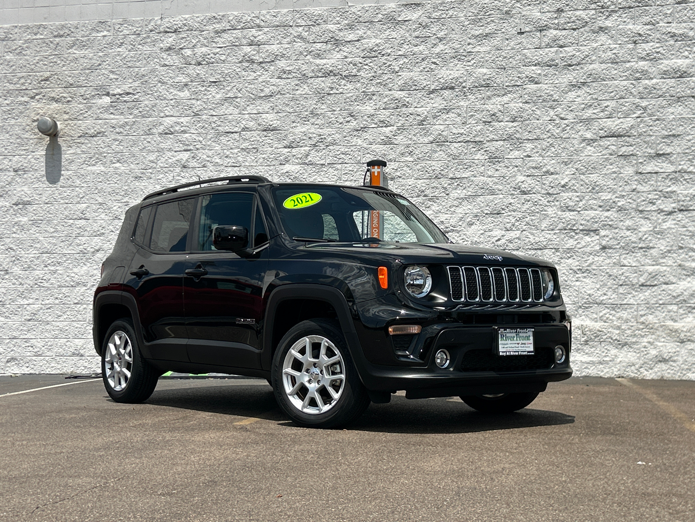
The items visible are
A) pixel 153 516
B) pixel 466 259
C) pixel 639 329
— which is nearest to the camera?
pixel 153 516

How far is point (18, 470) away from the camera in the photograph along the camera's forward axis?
511cm

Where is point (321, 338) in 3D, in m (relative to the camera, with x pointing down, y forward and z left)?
(0.57, 6.54, 0.19)

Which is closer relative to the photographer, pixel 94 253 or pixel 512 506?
pixel 512 506

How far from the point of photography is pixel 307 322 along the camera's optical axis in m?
6.64

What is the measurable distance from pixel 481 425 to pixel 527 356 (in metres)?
0.66

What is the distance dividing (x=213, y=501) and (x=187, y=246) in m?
3.97

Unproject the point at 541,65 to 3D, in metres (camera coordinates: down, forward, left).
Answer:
(-2.59, 11.74, -2.56)

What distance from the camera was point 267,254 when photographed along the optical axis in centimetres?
709

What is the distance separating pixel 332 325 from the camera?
6551 mm

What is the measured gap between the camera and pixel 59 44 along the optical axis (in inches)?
520

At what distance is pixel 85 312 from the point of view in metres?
12.7

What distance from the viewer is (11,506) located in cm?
421

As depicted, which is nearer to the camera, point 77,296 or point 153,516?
point 153,516

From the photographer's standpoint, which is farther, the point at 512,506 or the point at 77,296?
the point at 77,296

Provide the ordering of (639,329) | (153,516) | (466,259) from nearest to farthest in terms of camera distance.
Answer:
(153,516) → (466,259) → (639,329)

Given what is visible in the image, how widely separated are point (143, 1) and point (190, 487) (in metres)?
10.1

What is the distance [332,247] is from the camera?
22.7ft

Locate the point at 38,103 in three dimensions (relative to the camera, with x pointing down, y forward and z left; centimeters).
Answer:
(-236, 1329, 463)

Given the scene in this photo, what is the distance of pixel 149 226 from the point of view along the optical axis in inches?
340

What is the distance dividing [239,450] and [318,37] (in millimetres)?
8047

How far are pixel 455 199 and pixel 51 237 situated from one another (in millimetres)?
5880

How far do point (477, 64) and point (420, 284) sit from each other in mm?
6386
